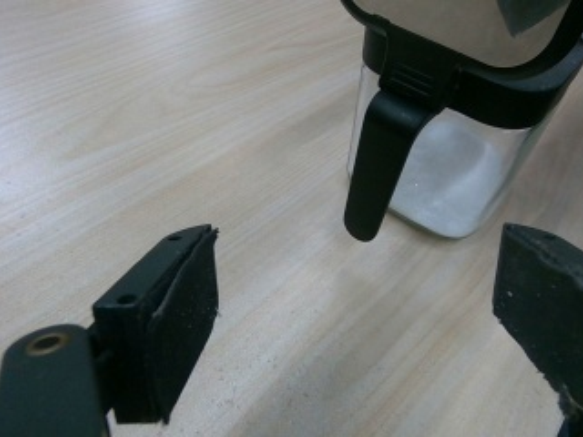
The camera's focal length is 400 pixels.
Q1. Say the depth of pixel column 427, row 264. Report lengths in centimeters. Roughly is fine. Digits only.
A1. 17

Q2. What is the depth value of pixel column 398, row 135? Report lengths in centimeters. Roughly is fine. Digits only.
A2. 12

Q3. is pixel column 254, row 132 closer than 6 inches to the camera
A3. no

